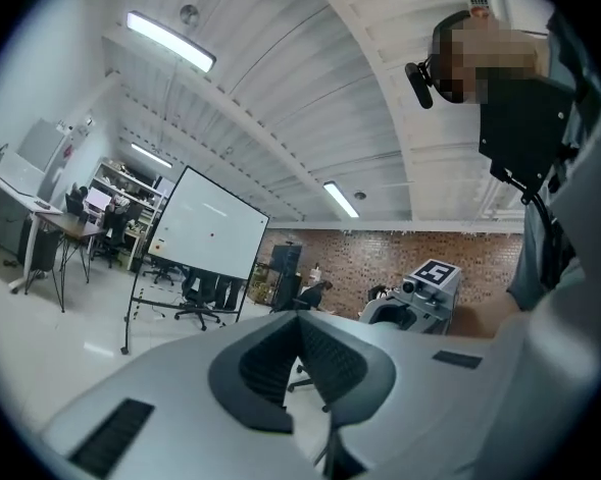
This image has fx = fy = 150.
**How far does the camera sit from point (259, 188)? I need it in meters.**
approximately 4.267 meters

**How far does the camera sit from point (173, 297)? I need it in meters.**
approximately 2.426 meters

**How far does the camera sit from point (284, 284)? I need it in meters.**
approximately 2.980 meters

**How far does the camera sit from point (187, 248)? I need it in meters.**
approximately 1.427 meters

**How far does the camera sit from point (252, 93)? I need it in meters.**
approximately 1.572 meters

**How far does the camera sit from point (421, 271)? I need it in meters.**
approximately 0.230 meters

